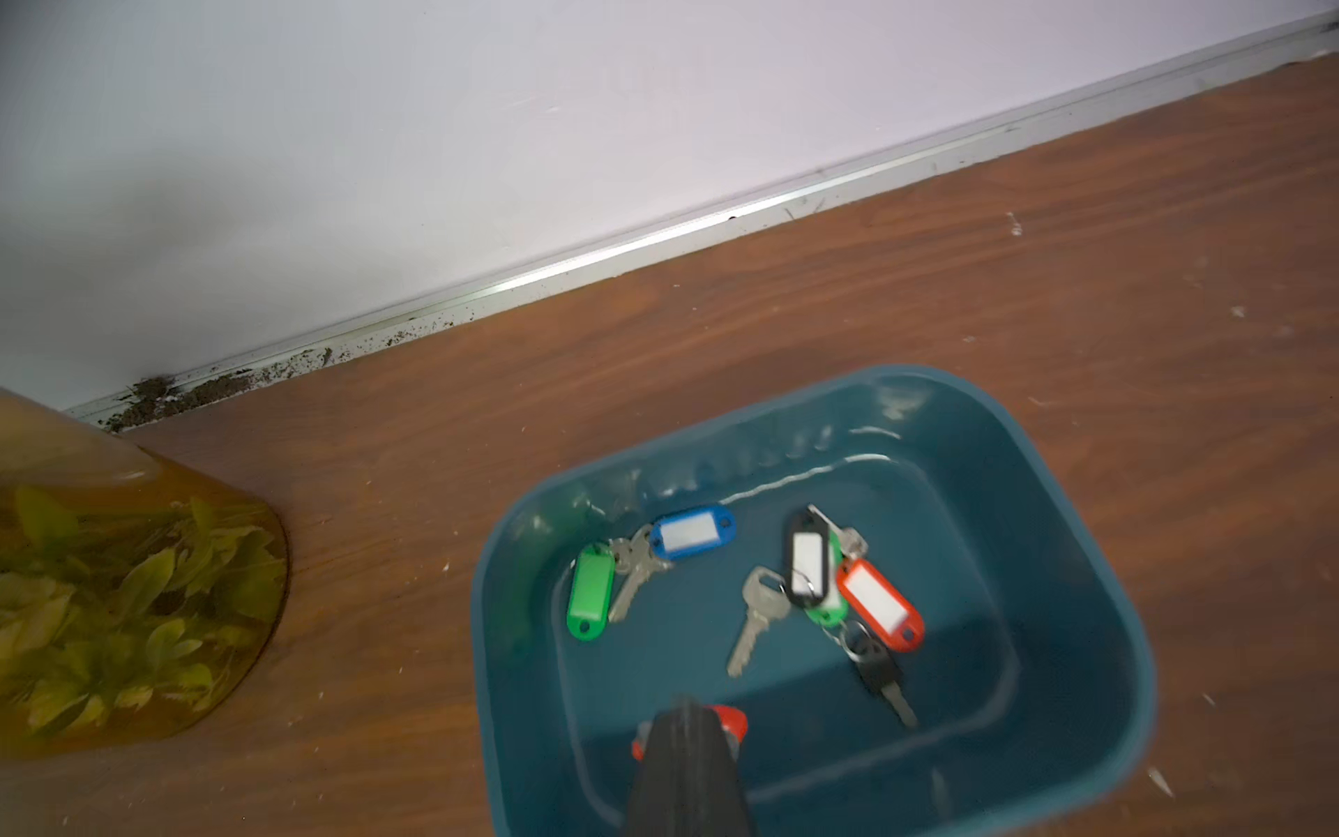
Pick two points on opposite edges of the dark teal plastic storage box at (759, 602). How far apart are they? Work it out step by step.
Actual size ≈ 25.7 cm
Opposite edges: (471, 606), (1125, 598)
Size in the image = √((1125 − 471)² + (606 − 598)²) = 654 px
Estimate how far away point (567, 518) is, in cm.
23.7
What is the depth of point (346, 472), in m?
0.316
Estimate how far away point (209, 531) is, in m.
0.257
